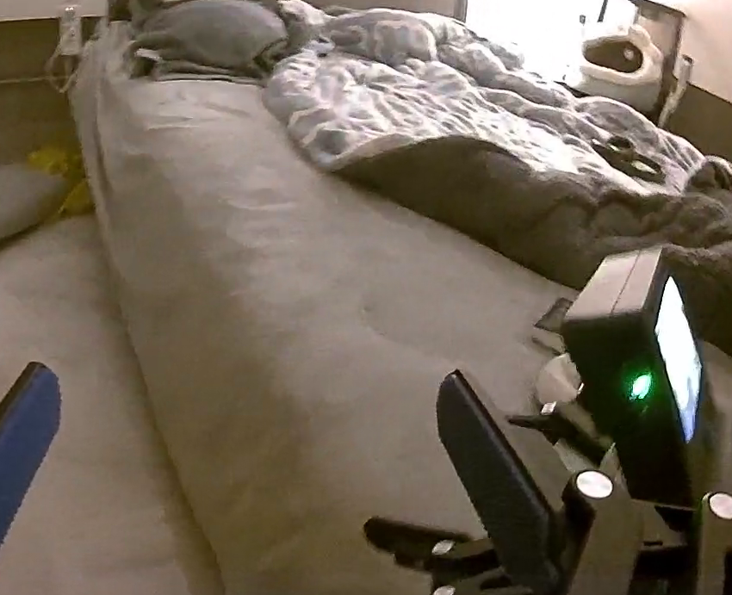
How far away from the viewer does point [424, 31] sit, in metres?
around 1.539 m
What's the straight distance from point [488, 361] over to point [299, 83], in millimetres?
around 744 mm
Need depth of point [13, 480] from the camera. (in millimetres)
around 77 mm
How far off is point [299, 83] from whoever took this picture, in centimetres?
around 97.2 cm
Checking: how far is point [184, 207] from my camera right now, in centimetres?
around 64.4 cm
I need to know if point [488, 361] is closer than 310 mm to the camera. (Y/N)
N
